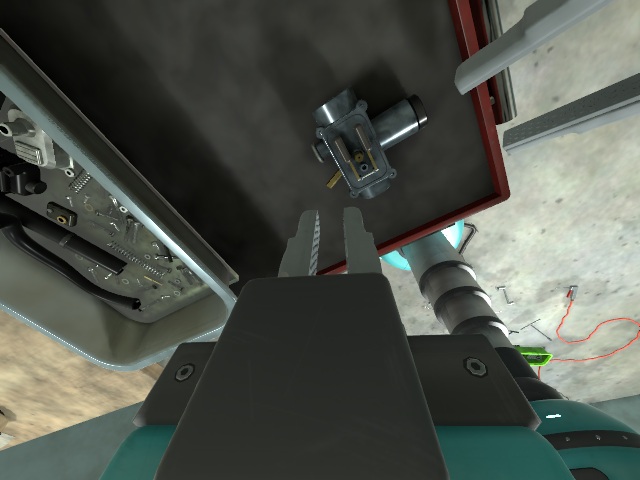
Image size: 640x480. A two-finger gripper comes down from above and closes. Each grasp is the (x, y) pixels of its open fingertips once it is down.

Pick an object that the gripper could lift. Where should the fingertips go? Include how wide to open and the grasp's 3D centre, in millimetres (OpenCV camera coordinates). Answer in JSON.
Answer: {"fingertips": [[326, 167], [387, 130]], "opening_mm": 64, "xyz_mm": [33, -84, 223]}

